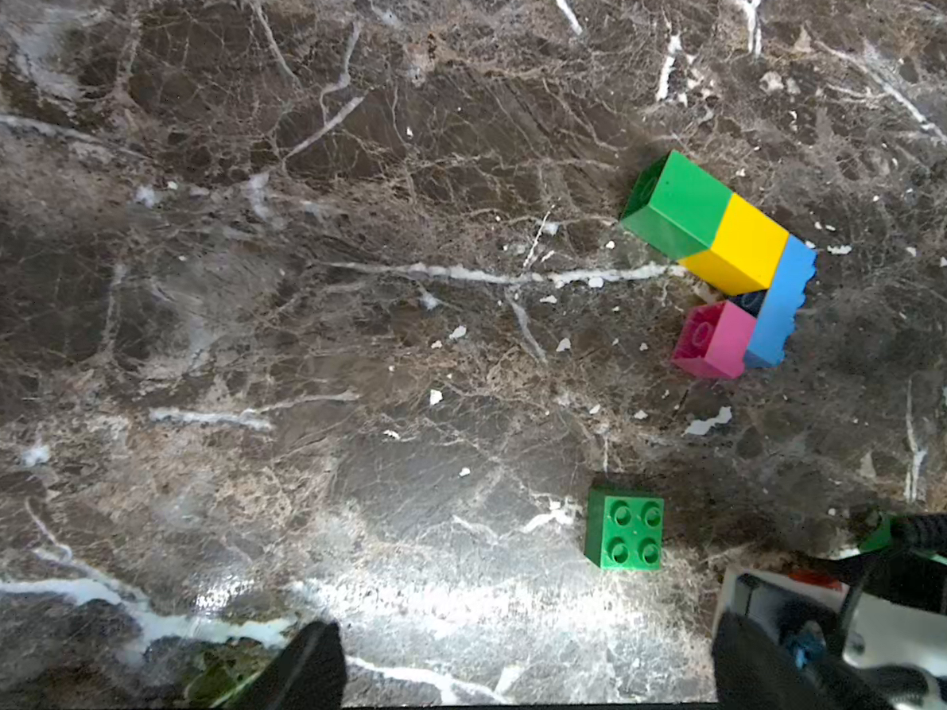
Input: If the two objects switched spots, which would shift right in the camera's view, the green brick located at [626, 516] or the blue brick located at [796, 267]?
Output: The green brick
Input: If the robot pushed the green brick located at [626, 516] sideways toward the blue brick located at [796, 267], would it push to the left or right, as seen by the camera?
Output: Right
